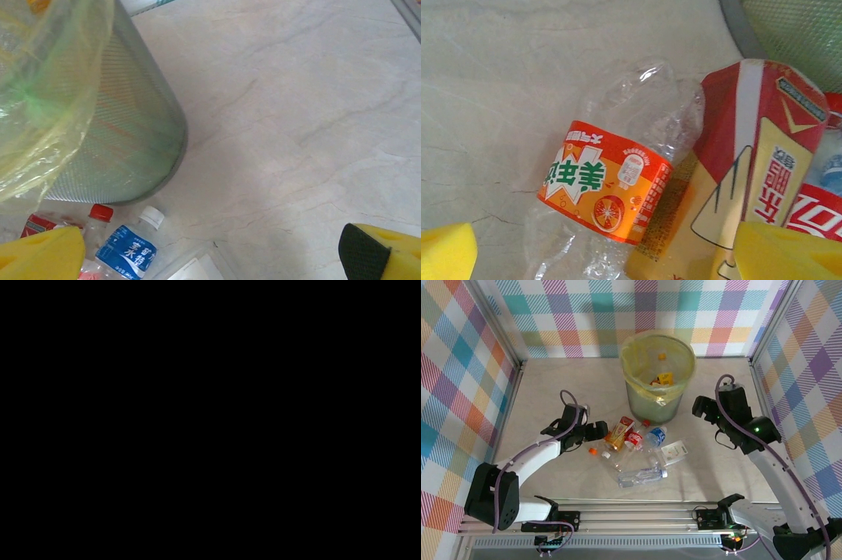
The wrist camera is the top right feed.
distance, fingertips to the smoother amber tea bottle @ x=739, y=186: 77 millimetres
